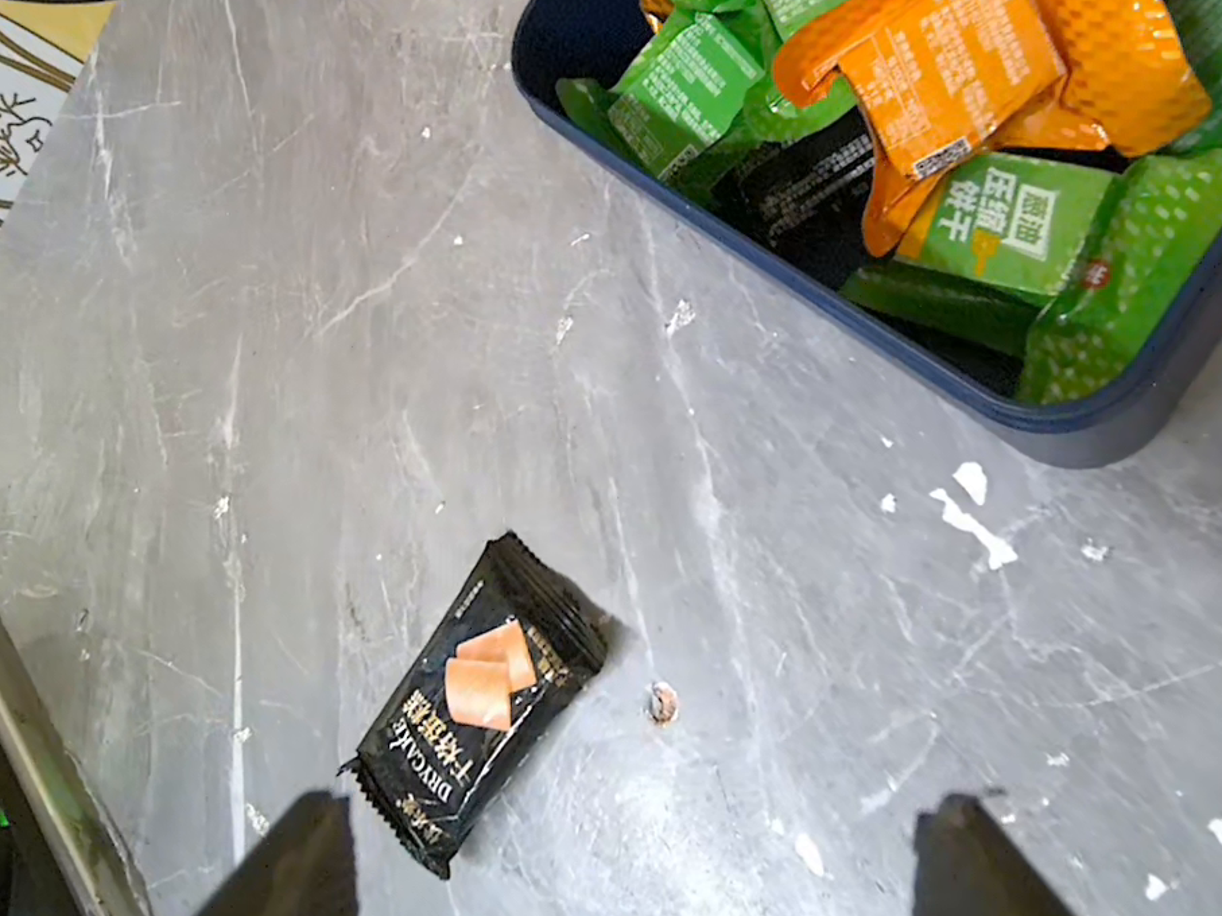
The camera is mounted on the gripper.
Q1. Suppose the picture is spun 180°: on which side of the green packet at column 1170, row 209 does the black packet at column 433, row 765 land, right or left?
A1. right

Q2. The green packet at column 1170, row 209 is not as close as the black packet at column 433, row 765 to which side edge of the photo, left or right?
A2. left

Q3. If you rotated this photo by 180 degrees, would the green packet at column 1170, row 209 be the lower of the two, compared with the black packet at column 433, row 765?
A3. yes

